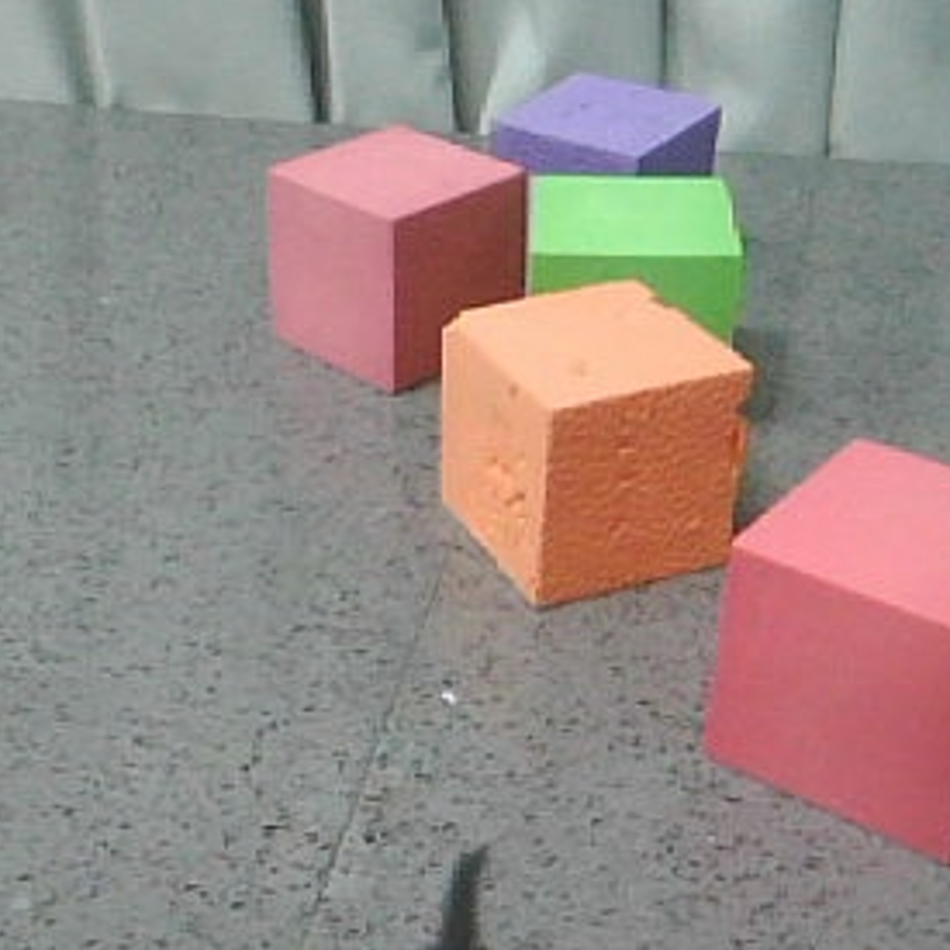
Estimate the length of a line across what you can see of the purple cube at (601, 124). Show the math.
Physical size ≈ 7.6 cm
Edges: (499, 119), (717, 130)
Apparent size = √((717 − 499)² + (130 − 119)²) = 218 px
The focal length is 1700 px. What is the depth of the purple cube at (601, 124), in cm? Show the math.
Distance from the camera = focal length × physical size ÷ apparent size = 1700 × 7.6 ÷ 218 = 59.3 cm
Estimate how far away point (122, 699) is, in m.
0.42
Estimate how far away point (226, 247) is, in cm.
65.2
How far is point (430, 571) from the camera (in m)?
0.47
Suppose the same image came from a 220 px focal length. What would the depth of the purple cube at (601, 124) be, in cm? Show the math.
Distance from the camera = focal length × physical size ÷ apparent size = 220 × 7.6 ÷ 218 = 7.7 cm
